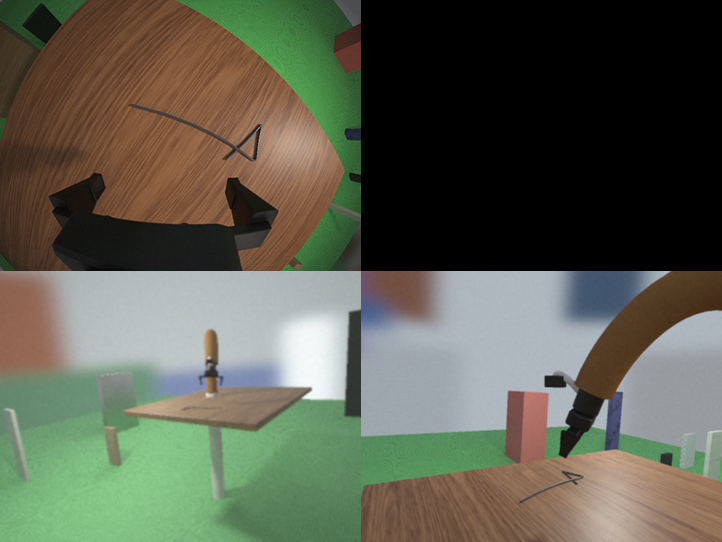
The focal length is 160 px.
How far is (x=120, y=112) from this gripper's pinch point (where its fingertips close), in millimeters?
144

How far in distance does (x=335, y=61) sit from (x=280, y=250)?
7.809ft

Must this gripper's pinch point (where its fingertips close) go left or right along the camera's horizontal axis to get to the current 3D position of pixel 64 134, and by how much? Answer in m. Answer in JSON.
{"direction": "left", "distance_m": 0.175}

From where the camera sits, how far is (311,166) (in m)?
0.247

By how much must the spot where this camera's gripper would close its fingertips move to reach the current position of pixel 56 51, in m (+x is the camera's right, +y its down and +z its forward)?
(-0.219, -0.193, 0.089)

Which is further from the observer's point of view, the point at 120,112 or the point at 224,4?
the point at 224,4

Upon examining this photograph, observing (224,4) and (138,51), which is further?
(224,4)

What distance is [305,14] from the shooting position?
110.1 cm

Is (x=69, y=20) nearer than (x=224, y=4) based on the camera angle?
Yes

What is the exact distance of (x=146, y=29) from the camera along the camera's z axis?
0.701 feet

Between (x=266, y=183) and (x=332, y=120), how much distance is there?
69.78 inches

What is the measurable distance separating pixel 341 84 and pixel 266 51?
1352mm

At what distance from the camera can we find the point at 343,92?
1.156 meters

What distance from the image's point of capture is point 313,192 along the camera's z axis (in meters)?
0.250

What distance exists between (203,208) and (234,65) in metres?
0.235

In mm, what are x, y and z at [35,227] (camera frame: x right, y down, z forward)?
(-323, 206, 195)

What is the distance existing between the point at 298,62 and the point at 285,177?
146.0 cm

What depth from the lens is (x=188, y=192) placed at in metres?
0.223

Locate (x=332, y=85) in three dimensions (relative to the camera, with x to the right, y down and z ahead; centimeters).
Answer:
(178.3, -59.0, 112.9)

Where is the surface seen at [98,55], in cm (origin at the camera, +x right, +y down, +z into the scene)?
(-13.3, -12.9, 20.8)

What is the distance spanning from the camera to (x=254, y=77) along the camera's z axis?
0.756ft

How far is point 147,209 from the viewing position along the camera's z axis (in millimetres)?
218

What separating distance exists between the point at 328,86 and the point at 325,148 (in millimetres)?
1675

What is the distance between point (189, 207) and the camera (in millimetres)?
224
